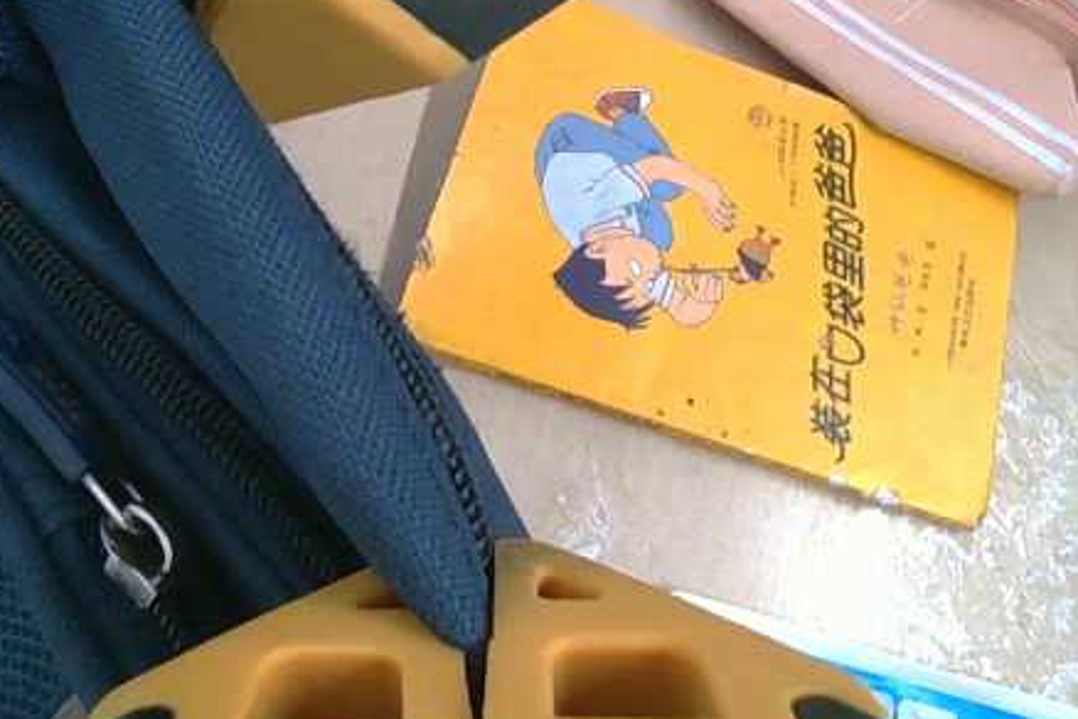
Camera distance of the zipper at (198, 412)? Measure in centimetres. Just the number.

10.0

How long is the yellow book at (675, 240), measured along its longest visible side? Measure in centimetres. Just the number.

20.9

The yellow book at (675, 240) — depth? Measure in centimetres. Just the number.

34.5

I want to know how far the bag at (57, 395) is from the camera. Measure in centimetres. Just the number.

11.2

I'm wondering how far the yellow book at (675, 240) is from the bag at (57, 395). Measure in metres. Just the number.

0.265

